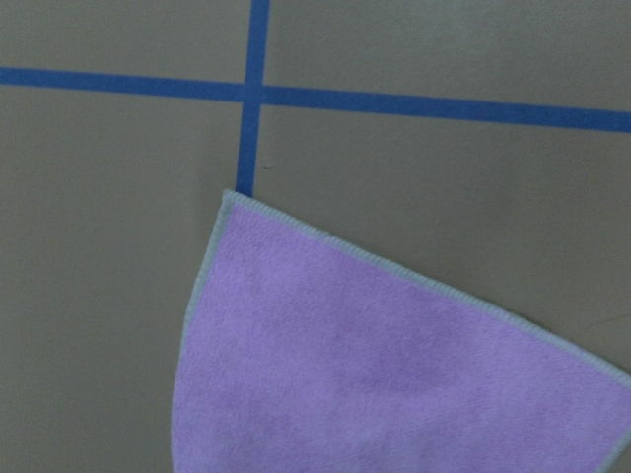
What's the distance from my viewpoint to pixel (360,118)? 23.6 centimeters.
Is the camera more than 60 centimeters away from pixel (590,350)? No.
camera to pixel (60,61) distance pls 25.7 centimeters.
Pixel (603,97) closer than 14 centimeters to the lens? No.
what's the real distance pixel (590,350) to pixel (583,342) 0.5 centimeters.
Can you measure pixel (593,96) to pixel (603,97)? 0.5 centimeters.
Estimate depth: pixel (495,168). 22.8 centimeters.
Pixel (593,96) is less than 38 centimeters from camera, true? Yes.
